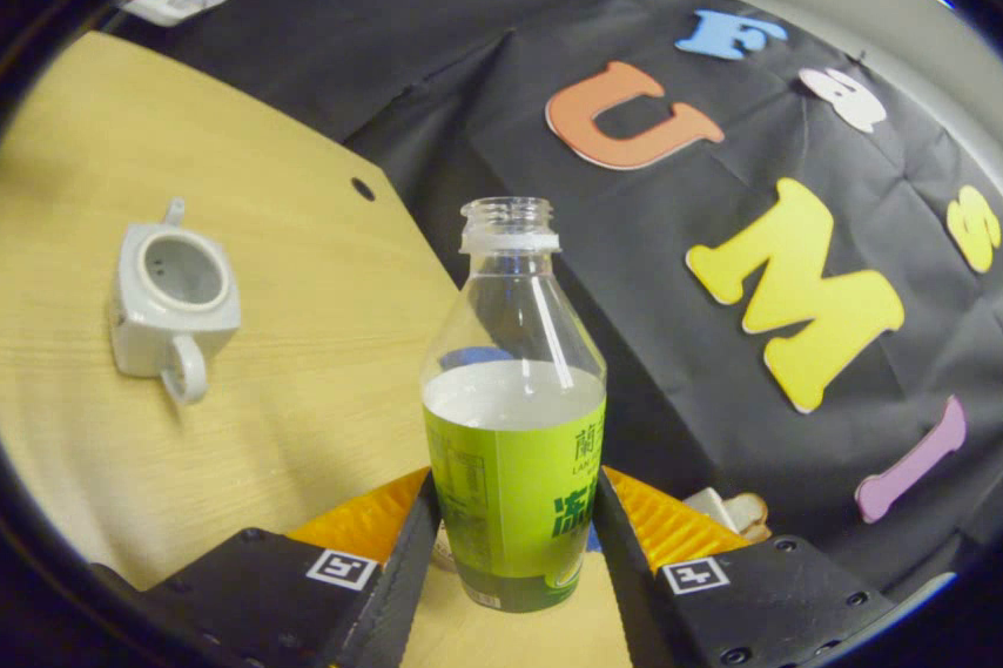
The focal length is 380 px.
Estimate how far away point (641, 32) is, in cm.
76.2
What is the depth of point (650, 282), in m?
0.587
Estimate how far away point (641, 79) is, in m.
0.706
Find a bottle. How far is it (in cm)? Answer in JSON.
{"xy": [515, 368], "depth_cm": 10.5}
